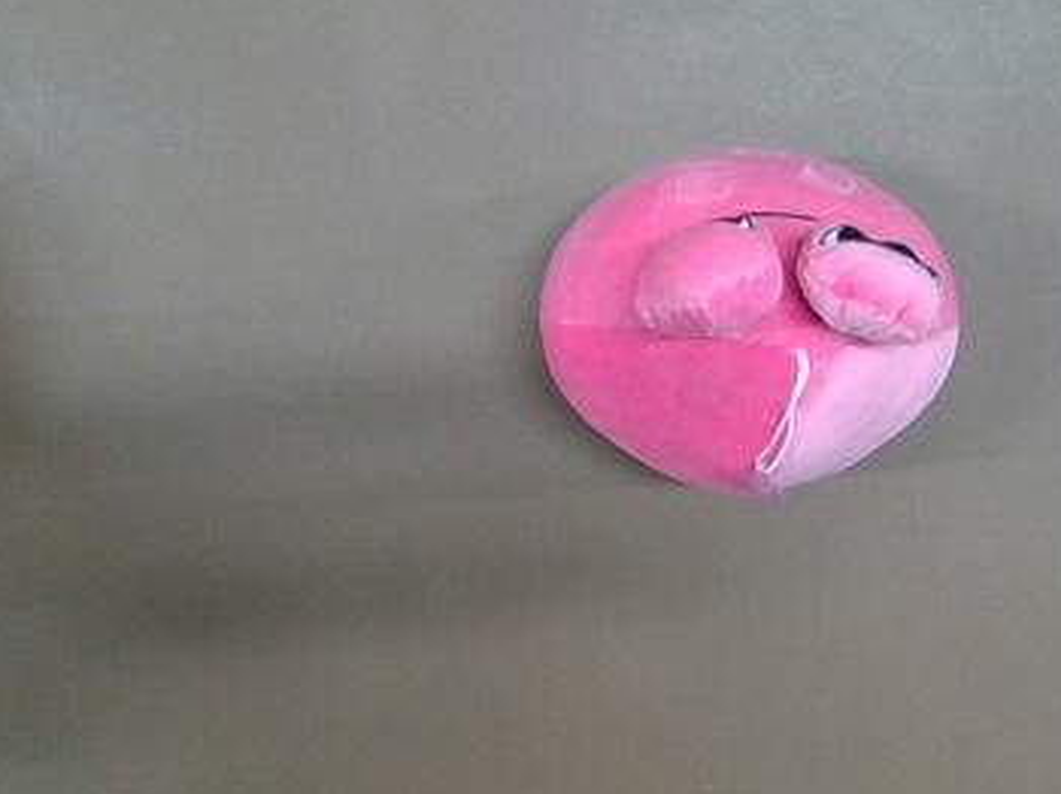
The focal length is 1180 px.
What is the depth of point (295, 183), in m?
0.59
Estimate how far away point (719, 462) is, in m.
0.51
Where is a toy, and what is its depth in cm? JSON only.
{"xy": [747, 304], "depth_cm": 41.7}
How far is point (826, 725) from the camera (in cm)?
66.4
